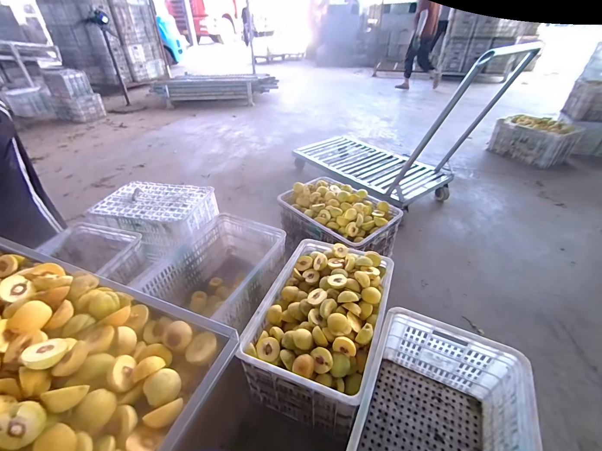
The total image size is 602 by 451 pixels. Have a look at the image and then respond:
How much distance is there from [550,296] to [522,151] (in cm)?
137.6

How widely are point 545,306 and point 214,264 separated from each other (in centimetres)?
140.1

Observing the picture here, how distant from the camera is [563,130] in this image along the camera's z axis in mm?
1903

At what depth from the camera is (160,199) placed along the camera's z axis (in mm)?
1356

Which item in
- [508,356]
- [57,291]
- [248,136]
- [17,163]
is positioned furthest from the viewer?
[248,136]

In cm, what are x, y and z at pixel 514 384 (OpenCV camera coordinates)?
(53.9, 40.1, 70.9)

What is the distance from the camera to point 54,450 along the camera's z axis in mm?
419

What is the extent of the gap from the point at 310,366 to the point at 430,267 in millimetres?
873

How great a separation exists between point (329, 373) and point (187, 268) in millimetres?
727

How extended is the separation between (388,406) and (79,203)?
204.7 centimetres

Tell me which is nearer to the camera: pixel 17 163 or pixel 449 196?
pixel 17 163

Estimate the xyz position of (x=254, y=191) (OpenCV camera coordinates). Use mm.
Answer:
(-315, -228, 1890)

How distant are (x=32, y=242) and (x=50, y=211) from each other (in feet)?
0.465

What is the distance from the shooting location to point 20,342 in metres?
0.524

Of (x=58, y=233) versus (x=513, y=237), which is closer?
(x=58, y=233)

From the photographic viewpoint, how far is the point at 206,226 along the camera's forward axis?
1.193 m

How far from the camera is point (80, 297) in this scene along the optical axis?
62.7 cm

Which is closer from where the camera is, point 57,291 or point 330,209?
point 57,291

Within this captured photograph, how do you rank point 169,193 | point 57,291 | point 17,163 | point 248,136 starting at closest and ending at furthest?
point 57,291 → point 17,163 → point 169,193 → point 248,136

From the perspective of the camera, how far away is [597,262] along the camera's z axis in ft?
4.124

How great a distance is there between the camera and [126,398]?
510 mm

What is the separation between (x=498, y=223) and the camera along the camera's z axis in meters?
1.537

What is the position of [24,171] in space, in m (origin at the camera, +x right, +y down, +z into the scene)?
(-0.977, -0.191, 0.996)
